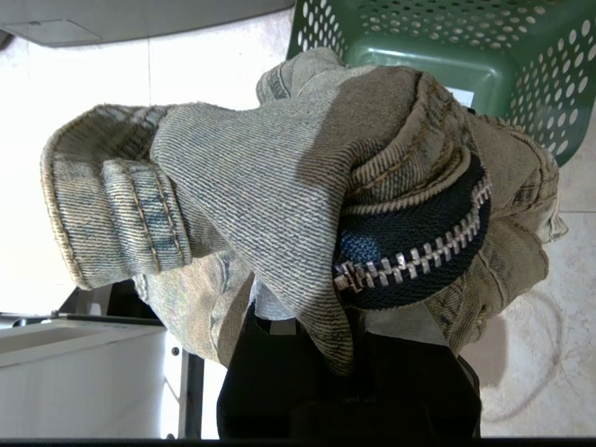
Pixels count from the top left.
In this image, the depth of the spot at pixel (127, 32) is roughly 83 cm.
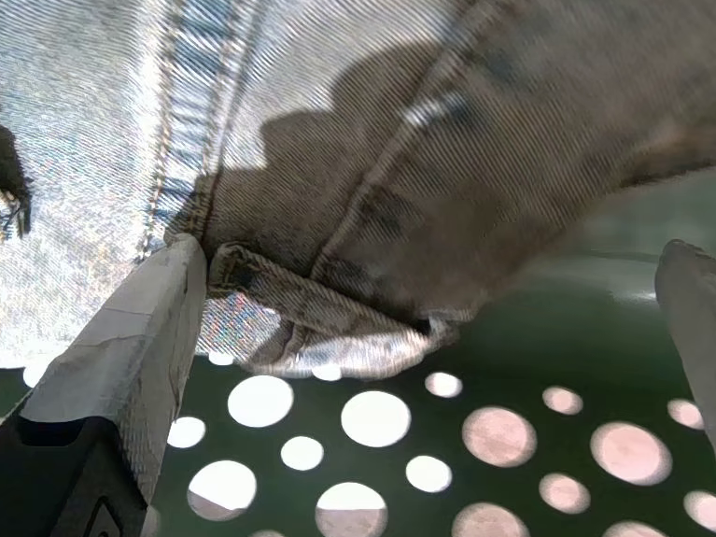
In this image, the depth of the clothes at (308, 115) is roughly 12 cm.
